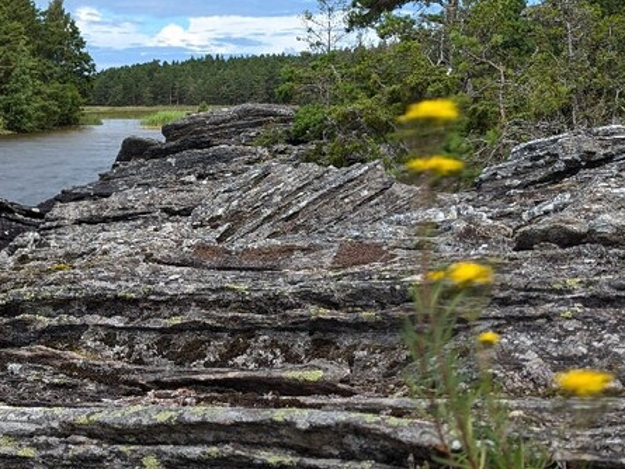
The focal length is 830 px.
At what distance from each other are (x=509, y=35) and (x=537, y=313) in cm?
3067

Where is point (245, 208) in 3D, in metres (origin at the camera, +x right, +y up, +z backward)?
(-1.74, 0.64, -20.87)

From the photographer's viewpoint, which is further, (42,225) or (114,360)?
(42,225)

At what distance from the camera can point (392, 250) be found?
11019 mm

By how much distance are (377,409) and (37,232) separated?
20366mm

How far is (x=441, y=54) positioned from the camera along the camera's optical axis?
34.7 m

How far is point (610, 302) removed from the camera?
812 centimetres

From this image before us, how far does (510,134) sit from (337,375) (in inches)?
880

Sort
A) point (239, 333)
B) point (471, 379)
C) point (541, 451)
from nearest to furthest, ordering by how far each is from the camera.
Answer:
point (541, 451), point (471, 379), point (239, 333)

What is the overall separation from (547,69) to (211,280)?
24.1 metres

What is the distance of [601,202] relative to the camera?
14206mm

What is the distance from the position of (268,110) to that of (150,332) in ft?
151

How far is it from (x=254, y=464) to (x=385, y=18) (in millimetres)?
33416

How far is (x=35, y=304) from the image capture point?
9.49m

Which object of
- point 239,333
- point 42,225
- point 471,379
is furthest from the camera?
point 42,225

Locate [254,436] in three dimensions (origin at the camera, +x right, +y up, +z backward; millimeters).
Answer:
(-433, -1485, -6055)

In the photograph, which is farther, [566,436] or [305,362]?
[305,362]

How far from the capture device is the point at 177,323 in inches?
347

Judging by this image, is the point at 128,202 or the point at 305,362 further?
the point at 128,202

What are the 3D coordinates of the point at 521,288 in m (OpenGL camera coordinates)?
(2.04, -0.55, -8.59)

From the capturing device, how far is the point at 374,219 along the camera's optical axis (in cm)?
1791

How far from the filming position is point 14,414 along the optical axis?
6532 millimetres

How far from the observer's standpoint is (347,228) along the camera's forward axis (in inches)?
657
